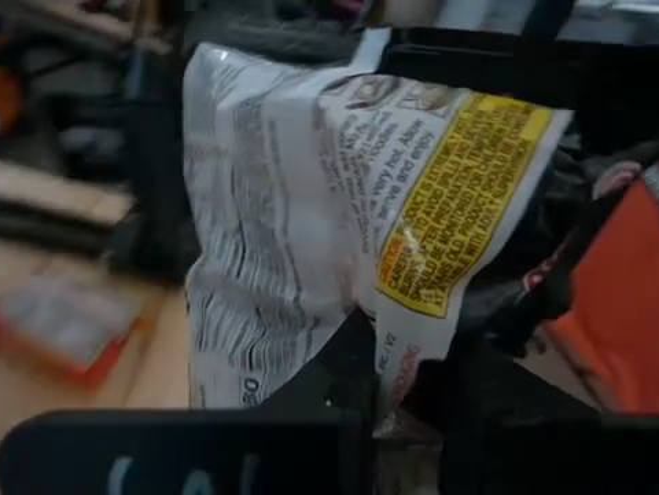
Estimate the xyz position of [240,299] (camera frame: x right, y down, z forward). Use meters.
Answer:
(-0.025, 0.015, 0.130)

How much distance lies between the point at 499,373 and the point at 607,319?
10.658ft

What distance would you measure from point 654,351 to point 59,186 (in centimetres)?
292.3

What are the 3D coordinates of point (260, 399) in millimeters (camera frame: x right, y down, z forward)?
(-19, 42, 125)

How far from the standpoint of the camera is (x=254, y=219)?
0.128 m

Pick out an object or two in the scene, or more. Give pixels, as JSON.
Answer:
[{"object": "crinkly white-and-yellow plastic noodle packet", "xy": [348, 206]}]

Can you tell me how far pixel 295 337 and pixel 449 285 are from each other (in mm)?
53

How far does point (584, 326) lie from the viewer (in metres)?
2.943

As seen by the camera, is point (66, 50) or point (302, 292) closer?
point (302, 292)

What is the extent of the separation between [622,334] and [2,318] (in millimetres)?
3088

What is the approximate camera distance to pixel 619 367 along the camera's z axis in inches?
103.72

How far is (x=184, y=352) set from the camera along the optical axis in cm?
53.7

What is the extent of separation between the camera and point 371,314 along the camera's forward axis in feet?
0.304

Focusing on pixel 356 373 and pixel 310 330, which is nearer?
pixel 356 373

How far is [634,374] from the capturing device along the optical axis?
8.267ft

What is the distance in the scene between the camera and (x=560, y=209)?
85 millimetres

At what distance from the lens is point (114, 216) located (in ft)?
2.323
